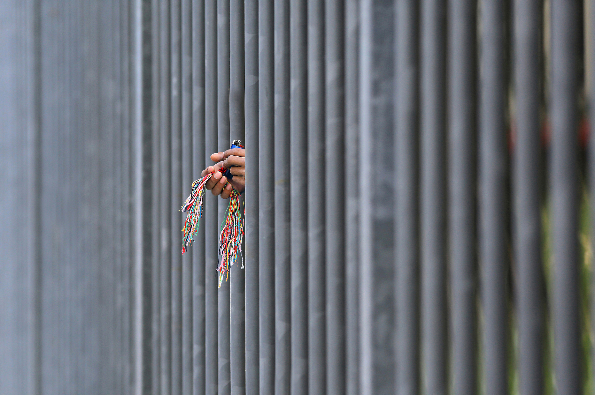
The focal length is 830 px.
- the blue lighter_width: 0.02 m
